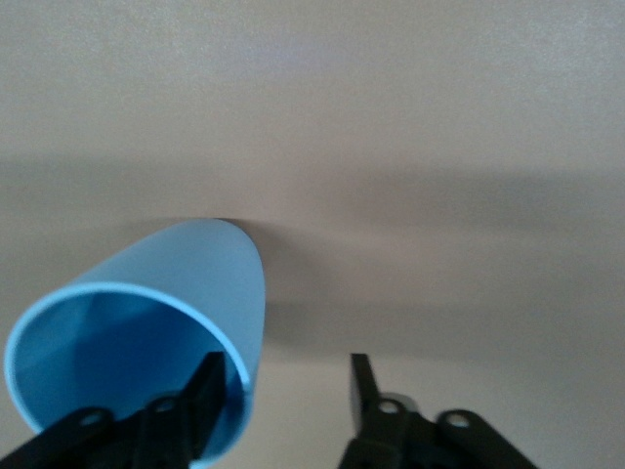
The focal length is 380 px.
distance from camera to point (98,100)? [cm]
From where the picture was taken, point (98,100) is about 19.4 cm away.
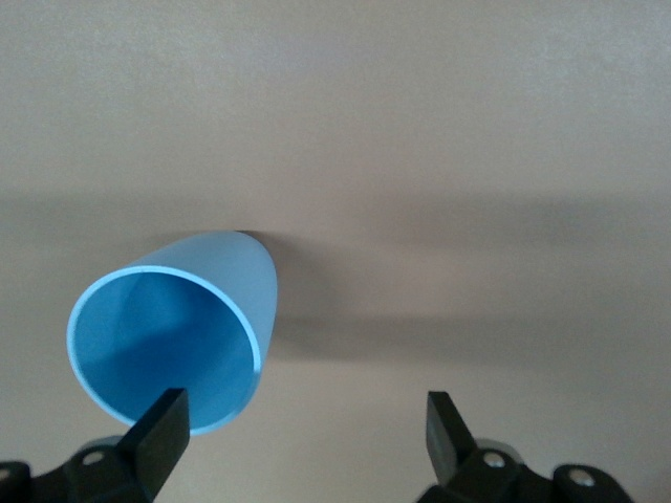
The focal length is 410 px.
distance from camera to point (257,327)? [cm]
From where the picture was taken, point (257,327) is about 16.8 cm away.
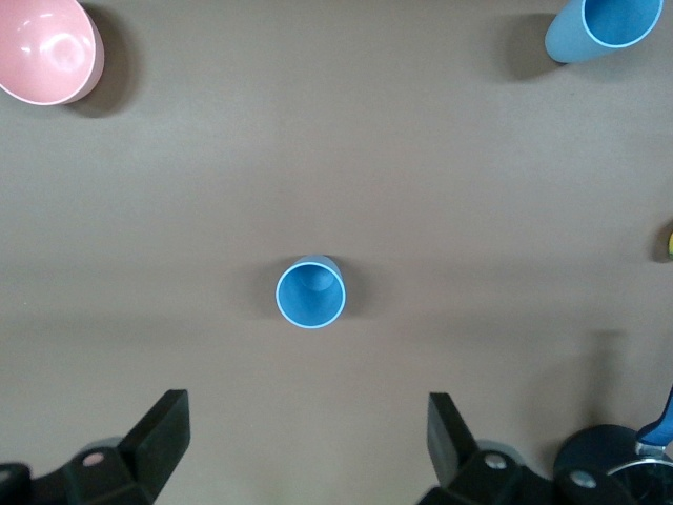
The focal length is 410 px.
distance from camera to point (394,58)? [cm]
From where the picture was taken, point (394,58) is about 50.7 cm away.
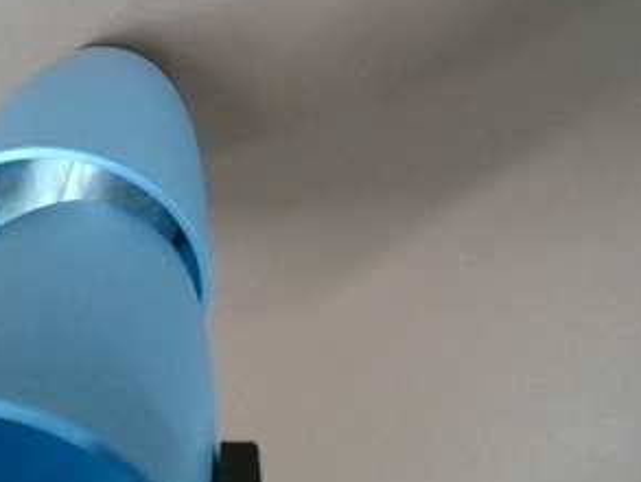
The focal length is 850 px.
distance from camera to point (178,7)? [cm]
From where the picture was taken, point (178,7) is about 28.4 cm away.
